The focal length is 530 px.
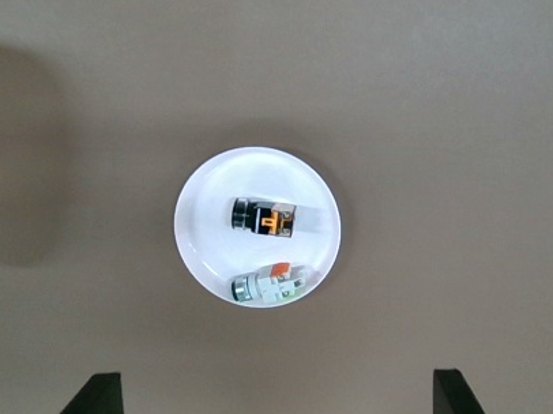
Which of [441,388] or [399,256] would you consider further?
[399,256]

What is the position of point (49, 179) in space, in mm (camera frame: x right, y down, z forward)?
(-260, -33, 622)

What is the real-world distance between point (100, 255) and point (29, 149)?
14.5cm

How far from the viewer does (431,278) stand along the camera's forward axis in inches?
23.21

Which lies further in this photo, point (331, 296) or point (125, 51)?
point (331, 296)

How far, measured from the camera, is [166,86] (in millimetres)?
577

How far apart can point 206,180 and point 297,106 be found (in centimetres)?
12.9

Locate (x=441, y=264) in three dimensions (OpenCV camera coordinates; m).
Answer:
(0.186, 0.065, 0.584)

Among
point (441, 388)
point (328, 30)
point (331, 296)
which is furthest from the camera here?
point (331, 296)

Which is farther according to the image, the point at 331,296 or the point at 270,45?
the point at 331,296

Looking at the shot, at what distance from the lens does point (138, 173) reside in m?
0.61

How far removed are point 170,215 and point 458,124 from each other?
335mm

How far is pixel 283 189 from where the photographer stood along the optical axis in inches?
22.89

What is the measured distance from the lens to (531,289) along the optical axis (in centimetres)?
57.6

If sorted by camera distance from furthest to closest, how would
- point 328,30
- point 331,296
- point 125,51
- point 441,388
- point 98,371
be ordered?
point 98,371 > point 331,296 > point 125,51 > point 328,30 > point 441,388

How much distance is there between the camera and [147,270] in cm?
63.5

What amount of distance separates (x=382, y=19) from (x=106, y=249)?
15.96 inches

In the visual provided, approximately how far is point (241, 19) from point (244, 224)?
0.22 m

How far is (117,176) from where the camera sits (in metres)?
0.61

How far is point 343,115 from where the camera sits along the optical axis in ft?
1.83

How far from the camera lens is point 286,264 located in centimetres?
60.0

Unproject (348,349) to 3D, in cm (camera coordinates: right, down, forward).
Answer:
(8.5, 16.8, 62.5)

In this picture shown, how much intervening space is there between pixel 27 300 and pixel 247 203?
30.8 cm
